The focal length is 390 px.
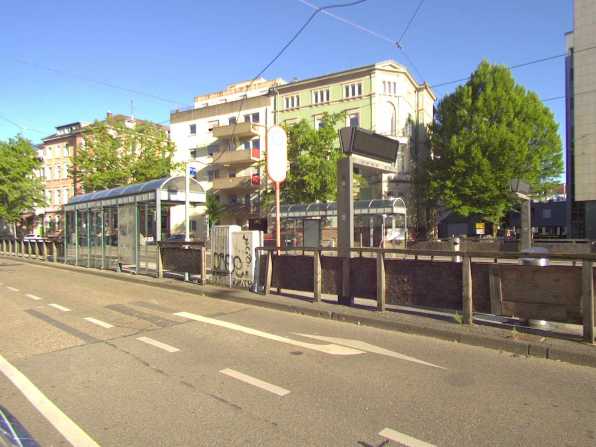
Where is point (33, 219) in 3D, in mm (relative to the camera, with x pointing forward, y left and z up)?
(64248, 41570, 592)

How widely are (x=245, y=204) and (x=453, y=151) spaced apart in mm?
22652

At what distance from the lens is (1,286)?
11769 millimetres

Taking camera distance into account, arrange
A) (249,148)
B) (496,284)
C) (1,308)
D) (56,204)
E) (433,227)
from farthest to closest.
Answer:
(56,204) > (249,148) > (433,227) > (1,308) > (496,284)

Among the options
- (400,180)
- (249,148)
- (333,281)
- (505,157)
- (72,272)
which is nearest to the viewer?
(333,281)

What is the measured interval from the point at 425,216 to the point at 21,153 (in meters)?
55.8

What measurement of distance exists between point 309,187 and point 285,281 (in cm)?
2272

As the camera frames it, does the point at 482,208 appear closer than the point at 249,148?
Yes

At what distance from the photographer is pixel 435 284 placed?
573 centimetres

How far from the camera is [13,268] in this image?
1798cm

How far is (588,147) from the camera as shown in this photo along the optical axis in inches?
1260

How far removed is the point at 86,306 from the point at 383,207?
1355 cm

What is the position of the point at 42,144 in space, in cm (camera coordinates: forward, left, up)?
(6310, 3941, 1188)

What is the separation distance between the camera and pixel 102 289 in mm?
10722

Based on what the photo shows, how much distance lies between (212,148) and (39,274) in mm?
32001

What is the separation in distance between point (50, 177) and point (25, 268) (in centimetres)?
5303

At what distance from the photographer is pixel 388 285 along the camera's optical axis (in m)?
6.39

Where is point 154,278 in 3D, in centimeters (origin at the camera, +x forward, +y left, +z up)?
(1191, 424, -158)

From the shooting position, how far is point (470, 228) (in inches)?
1899

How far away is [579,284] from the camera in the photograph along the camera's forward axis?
4.52m

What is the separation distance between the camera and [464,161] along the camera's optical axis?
2850 cm

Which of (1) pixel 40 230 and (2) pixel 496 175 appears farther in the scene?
(1) pixel 40 230

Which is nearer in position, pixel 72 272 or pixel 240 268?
pixel 240 268
